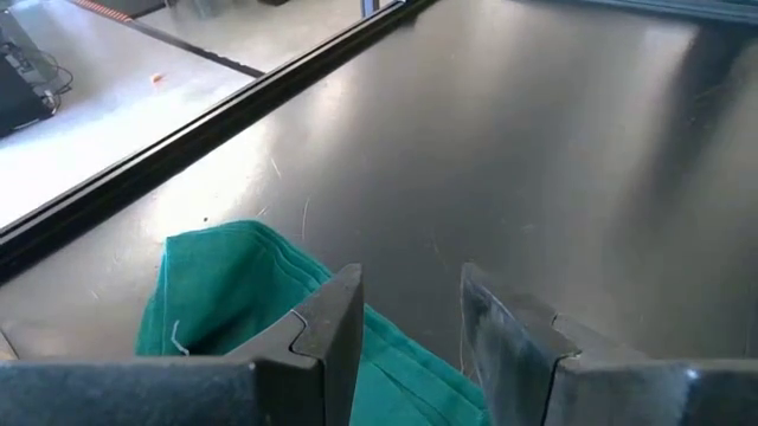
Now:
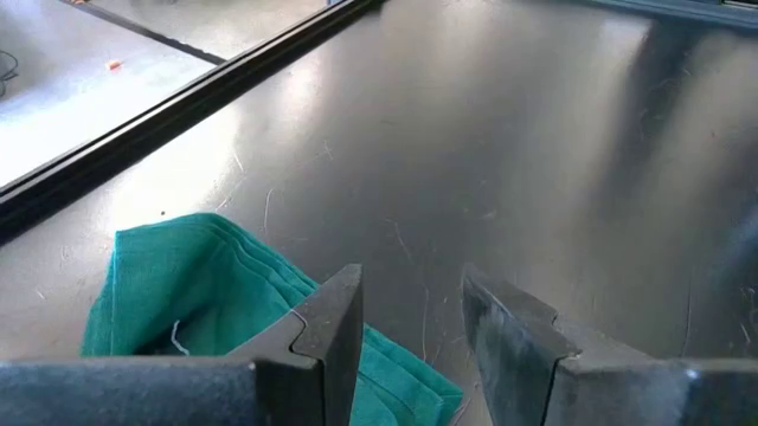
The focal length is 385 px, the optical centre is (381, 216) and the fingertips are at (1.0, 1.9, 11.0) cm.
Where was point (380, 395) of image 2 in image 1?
[418, 406]
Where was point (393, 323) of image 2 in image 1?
[429, 333]
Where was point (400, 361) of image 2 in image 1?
[438, 372]
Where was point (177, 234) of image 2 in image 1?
[221, 240]
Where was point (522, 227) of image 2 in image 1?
[560, 240]
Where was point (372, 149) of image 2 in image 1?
[407, 159]
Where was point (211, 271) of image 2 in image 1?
[253, 277]
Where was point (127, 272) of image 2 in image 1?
[176, 276]
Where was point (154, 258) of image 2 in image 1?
[201, 263]
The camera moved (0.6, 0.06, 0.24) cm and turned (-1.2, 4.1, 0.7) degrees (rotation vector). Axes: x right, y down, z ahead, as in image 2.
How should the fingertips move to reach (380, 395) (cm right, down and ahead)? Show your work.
Same point in image 1: (418, 406)
Lens distortion: small, but the parallax is too slight for a reliable depth
Estimated depth ≈ 18.8 cm
Right of the camera = (x - centre x) × depth / focal length = (380 - 381) × 18.8 / 385 = 0.0 cm
Down from the camera = (y - centre y) × depth / focal length = (395 - 216) × 18.8 / 385 = 8.7 cm
Offset = (right, down, depth) - fingertips = (0.0, 8.7, 18.8) - (1.0, 1.9, 11.0) = (-1.0, 6.8, 7.8) cm
If I closed now, would that point be between the fingertips? no
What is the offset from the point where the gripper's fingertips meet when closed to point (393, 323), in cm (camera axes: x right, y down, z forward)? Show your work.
Same point in image 1: (429, 333)
Lens distortion: small
Without the rotation = (429, 333) rotated by (1.2, -4.1, -0.7) degrees = (402, 323)
Shift in x = 402 - 393 = 9 px, too small to triangulate
Estimated depth ≈ 22.7 cm
Right of the camera = (x - centre x) × depth / focal length = (393 - 381) × 22.7 / 385 = 0.7 cm
Down from the camera = (y - centre y) × depth / focal length = (323 - 216) × 22.7 / 385 = 6.3 cm
Offset = (right, down, depth) - fingertips = (0.7, 6.3, 22.7) - (1.0, 1.9, 11.0) = (-0.3, 4.4, 11.7) cm
If I closed now, would that point be between the fingertips? no
